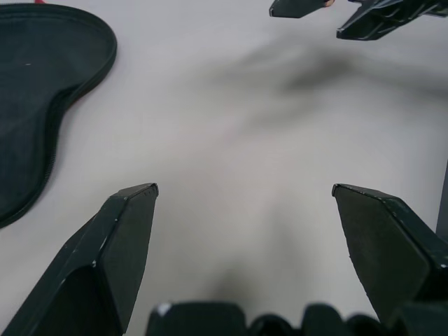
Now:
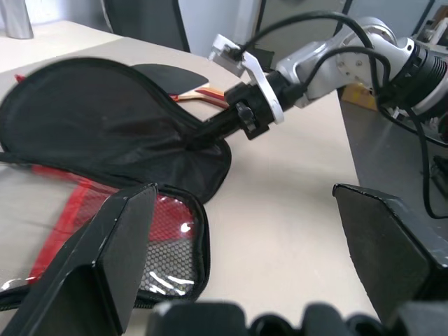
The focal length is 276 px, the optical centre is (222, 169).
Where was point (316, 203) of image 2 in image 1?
[378, 90]
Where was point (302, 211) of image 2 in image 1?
[355, 93]
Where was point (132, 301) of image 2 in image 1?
on the gripper
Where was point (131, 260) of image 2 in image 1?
on the gripper
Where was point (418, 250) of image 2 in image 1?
on the gripper
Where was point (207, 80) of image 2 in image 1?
out of view
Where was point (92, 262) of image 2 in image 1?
on the gripper
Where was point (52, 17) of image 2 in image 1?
out of view
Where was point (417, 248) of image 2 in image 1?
on the gripper
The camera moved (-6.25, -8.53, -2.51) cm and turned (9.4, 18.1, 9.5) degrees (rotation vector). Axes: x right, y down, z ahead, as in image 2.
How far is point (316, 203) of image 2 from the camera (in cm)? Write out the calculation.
Same point in image 1: (378, 90)
Lens distortion: small
Without the rotation = (378, 90) rotated by (-9.4, -18.1, -9.5) degrees = (265, 129)
Disparity in y = 129 - 203 = -74 px
Pixels from centre = 129 - 169 = -40 px
Depth = (focal length * move down - pixels from centre * move ahead) / disparity = (276 * (-8.53) - (-40) * (-2.51)) / (-74) = (-2354.28 - 100.4) / (-74) = -2454.68 / (-74) = 33.2 cm
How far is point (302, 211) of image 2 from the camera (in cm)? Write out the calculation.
Same point in image 1: (355, 93)
Lens distortion: small
Without the rotation = (355, 93) rotated by (-9.4, -18.1, -9.5) degrees = (248, 133)
Disparity in y = 133 - 211 = -78 px
Pixels from centre = 133 - 169 = -36 px
Depth = (focal length * move down - pixels from centre * move ahead) / disparity = (276 * (-8.53) - (-36) * (-2.51)) / (-78) = (-2354.28 - 90.36) / (-78) = -2444.64 / (-78) = 31.3 cm
